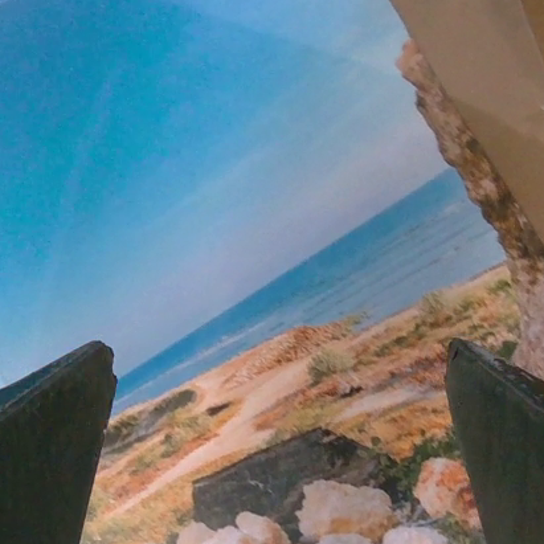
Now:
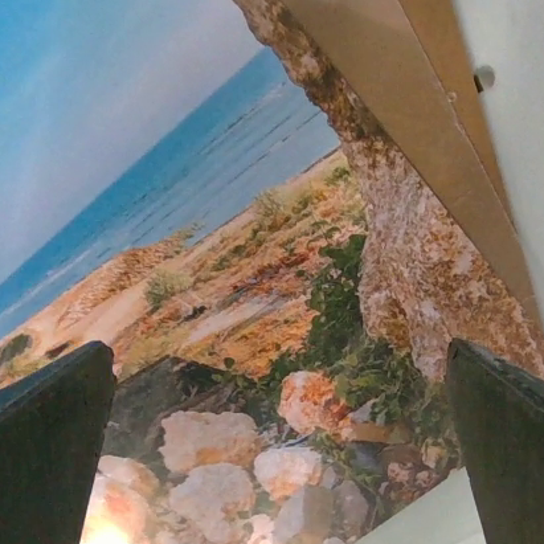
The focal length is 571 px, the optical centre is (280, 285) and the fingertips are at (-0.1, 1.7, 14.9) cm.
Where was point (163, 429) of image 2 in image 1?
[303, 494]
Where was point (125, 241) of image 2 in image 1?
[297, 319]
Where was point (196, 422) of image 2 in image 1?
[335, 492]
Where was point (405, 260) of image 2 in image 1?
out of view
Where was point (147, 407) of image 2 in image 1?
[292, 471]
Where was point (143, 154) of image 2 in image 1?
[328, 244]
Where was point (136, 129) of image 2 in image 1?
[325, 222]
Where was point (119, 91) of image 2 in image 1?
[315, 188]
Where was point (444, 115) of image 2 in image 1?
out of view
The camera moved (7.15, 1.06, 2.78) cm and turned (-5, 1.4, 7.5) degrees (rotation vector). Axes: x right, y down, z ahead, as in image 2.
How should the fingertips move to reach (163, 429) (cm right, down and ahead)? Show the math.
Match in image 1: (303, 494)
Lens distortion: small
With the camera's turn undone = (303, 494) rotated by (5, -1.4, -7.5) degrees = (312, 435)
Disparity in x = 312 − 163 = 149 px
Pixels from centre = 312 − 280 = 32 px
Depth = (focal length × move right − pixels from centre × move ahead) / disparity = (571 × 7.15 − 32 × 2.78) / 149 = (4082.65 − 88.96) / 149 = 3993.69 / 149 = 26.8 cm
Right of the camera = (x − centre x) × depth / focal length = (163 − 280) × 26.8 / 571 = -5.5 cm
Down from the camera = (y − centre y) × depth / focal length = (429 − 285) × 26.8 / 571 = 6.8 cm
From the fingertips = (right, down, depth) − fingertips = (-5.5, 6.8, 26.8) − (-0.1, 1.7, 14.9) = (-5.4, 5.1, 11.9) cm
Between the fingers? no
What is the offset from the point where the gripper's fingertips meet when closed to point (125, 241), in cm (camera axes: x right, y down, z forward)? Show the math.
Match in image 1: (297, 319)
Lens distortion: small
With the camera's turn undone = (297, 319) rotated by (5, -1.4, -7.5) degrees = (284, 268)
Disparity in x = 284 − 125 = 159 px
Pixels from centre = 284 − 280 = 4 px
Depth = (focal length × move right − pixels from centre × move ahead) / disparity = (571 × 7.15 − 4 × 2.78) / 159 = (4082.65 − 11.12) / 159 = 4071.53 / 159 = 25.6 cm
Right of the camera = (x − centre x) × depth / focal length = (125 − 280) × 25.6 / 571 = -6.9 cm
Down from the camera = (y − centre y) × depth / focal length = (241 − 285) × 25.6 / 571 = -2.0 cm
From the fingertips = (right, down, depth) − fingertips = (-6.9, -2.0, 25.6) − (-0.1, 1.7, 14.9) = (-6.8, -3.7, 10.7) cm
Between the fingers? no
